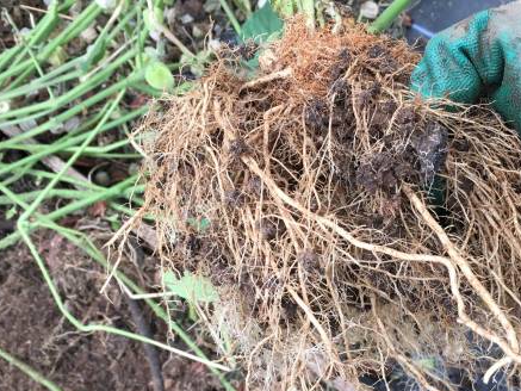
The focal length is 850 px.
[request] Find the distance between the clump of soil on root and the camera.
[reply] Roughly 0.406 m
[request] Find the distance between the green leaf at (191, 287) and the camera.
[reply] Roughly 0.474 m
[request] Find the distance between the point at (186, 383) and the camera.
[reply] Roughly 0.648 m
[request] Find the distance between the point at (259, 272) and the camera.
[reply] Roughly 0.426 m
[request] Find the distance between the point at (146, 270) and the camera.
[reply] Roughly 0.644 m
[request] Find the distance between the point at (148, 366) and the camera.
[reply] Roughly 0.653 m
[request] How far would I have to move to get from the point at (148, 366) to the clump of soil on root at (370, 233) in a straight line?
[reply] Roughly 0.302 m
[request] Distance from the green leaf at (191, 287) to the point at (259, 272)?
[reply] Roughly 0.062 m
